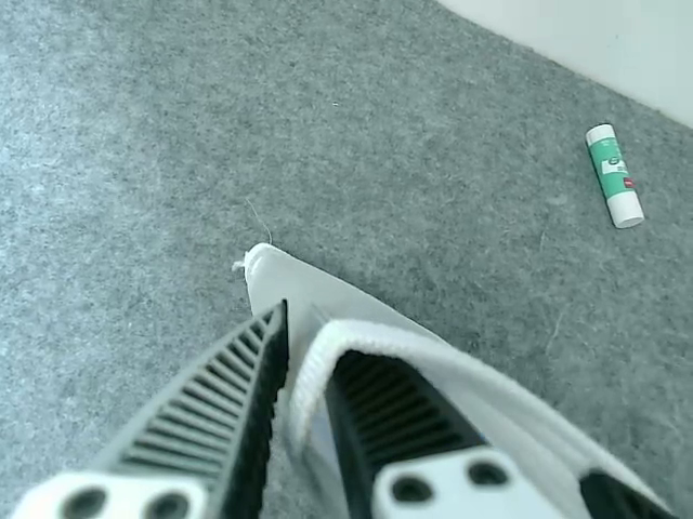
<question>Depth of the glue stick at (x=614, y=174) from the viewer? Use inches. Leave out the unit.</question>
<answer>15.8</answer>
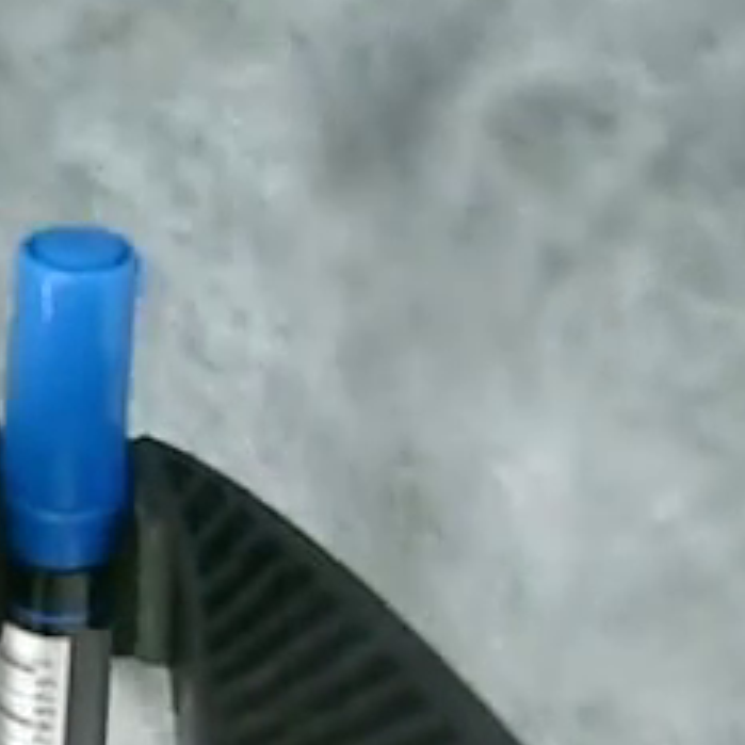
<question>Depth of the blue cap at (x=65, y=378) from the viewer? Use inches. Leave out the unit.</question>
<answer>4.9</answer>
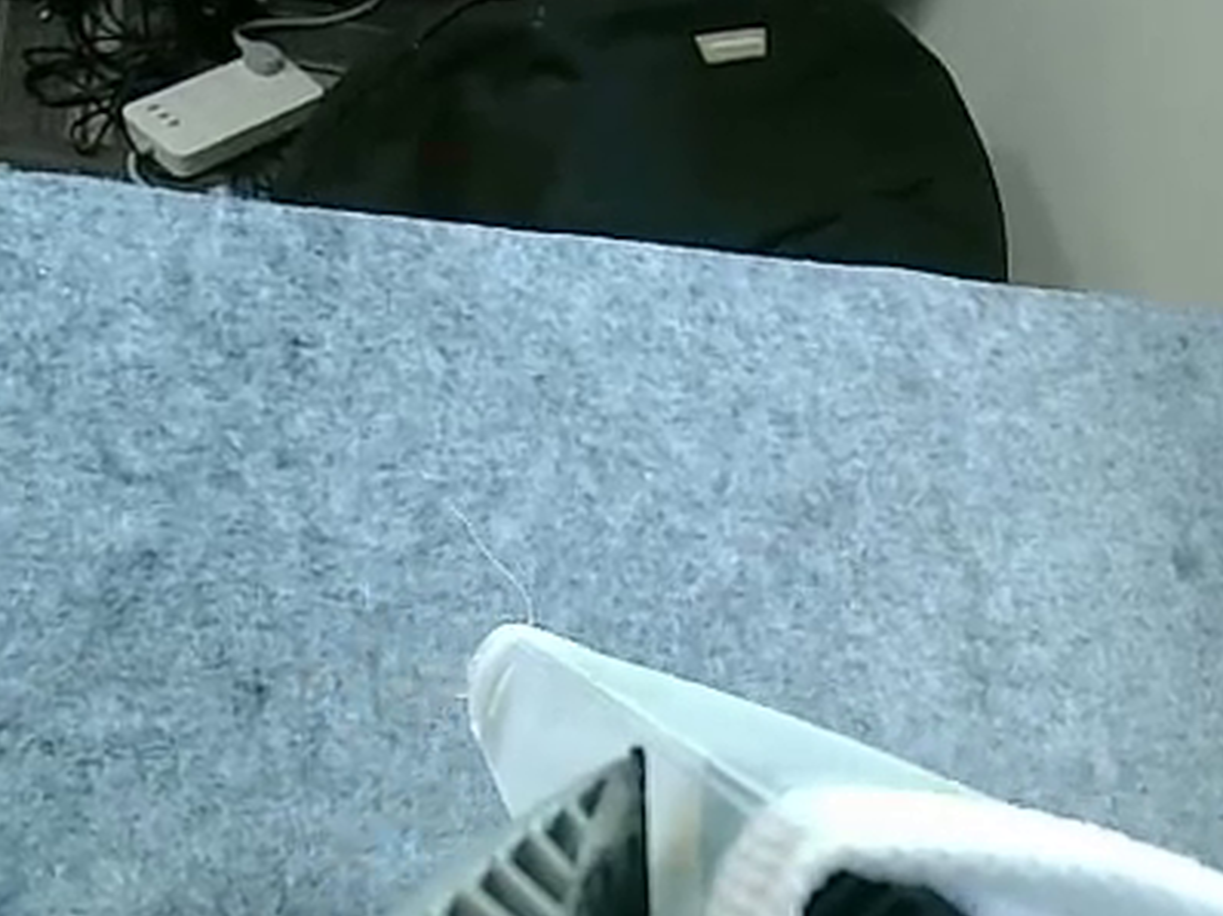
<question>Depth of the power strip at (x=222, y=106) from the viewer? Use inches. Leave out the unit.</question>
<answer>57.4</answer>
